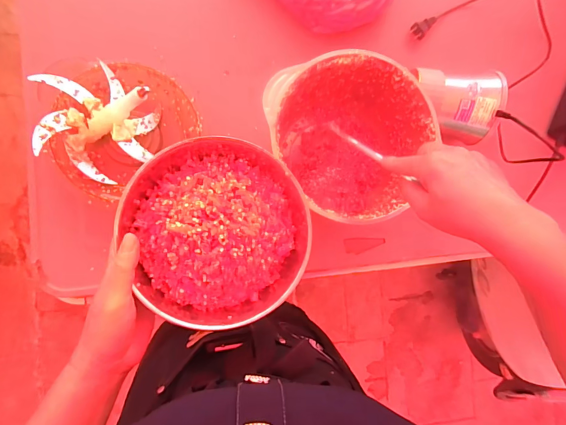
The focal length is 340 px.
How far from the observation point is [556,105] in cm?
60.8

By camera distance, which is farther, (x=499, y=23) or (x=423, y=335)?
(x=423, y=335)

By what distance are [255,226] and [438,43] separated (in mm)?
490

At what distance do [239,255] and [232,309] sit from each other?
7.3cm

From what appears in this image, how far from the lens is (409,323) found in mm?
1396

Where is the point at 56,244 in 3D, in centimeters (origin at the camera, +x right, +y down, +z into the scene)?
(-31.3, 4.4, 46.9)

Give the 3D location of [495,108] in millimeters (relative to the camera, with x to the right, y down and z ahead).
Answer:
(294, -144, 471)

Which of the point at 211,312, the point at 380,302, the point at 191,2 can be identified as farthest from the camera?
the point at 380,302

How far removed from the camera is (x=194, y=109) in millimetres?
481

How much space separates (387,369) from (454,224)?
4.281ft

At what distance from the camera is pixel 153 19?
1.692 ft

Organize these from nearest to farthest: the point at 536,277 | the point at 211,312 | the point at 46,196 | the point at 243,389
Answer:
1. the point at 243,389
2. the point at 536,277
3. the point at 211,312
4. the point at 46,196

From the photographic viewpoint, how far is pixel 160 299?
0.328 m

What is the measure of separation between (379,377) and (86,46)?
145.0 cm

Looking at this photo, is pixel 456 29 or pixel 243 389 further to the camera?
pixel 456 29

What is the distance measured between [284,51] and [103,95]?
0.277 meters

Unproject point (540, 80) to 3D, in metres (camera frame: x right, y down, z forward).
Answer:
(0.455, -0.233, 0.599)

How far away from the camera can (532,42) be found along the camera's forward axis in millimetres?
577

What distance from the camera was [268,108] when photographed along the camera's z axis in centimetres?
39.8

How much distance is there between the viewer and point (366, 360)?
137.3cm

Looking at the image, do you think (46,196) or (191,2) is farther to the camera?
(191,2)

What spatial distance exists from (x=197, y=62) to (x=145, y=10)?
10.8cm

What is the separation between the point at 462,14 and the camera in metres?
0.566
